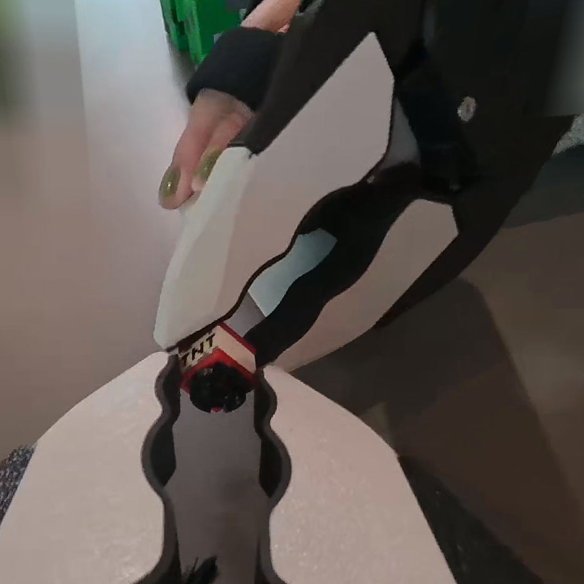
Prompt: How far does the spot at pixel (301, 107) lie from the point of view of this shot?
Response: 13.6 centimeters.

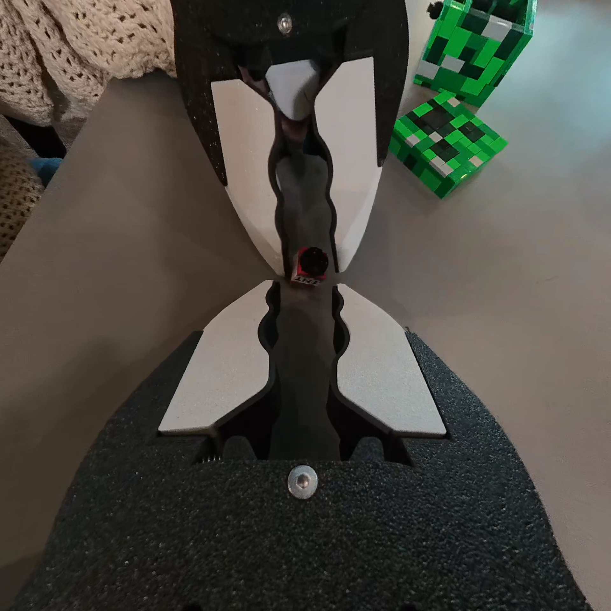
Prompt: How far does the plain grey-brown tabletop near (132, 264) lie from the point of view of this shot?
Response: 15.1 centimeters.

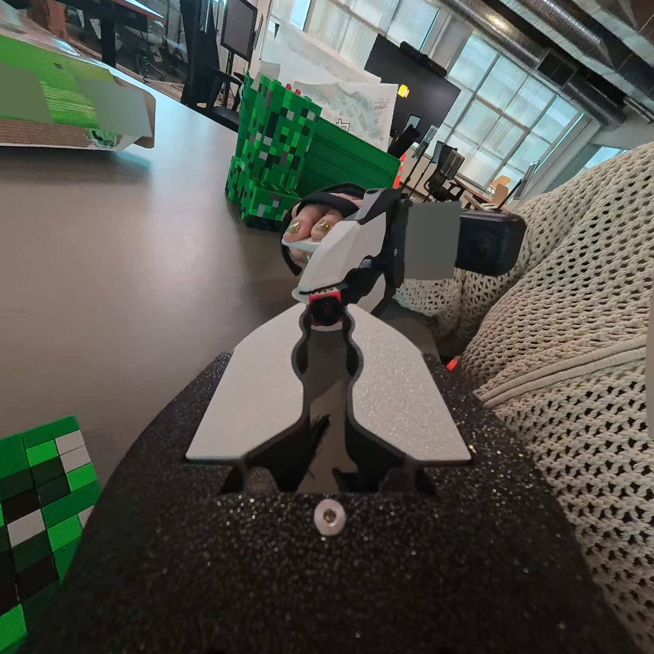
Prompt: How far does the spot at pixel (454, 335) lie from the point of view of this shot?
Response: 42.2 centimeters.

